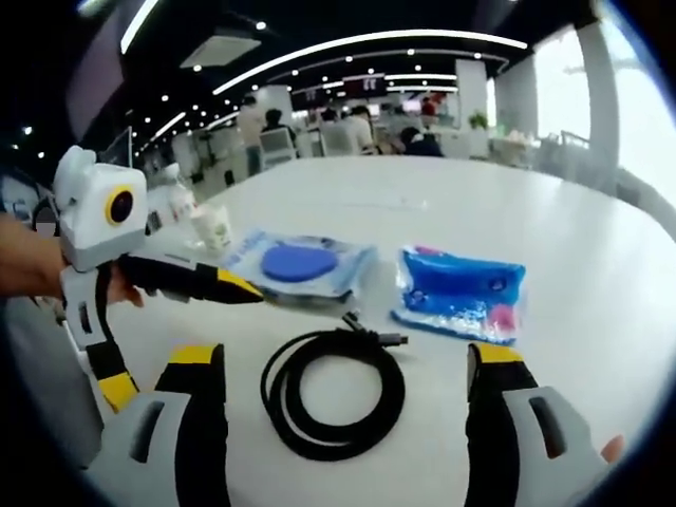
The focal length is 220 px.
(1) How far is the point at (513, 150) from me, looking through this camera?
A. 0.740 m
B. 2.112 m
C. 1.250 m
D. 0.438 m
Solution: B. 2.112 m
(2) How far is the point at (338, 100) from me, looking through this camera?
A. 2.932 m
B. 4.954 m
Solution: A. 2.932 m
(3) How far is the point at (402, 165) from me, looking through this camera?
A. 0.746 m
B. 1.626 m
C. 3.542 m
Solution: A. 0.746 m
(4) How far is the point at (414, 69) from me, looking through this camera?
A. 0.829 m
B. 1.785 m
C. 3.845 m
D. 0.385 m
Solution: C. 3.845 m
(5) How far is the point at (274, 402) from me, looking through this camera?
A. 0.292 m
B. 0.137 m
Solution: B. 0.137 m
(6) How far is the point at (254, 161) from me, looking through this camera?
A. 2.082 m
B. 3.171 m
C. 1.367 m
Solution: B. 3.171 m
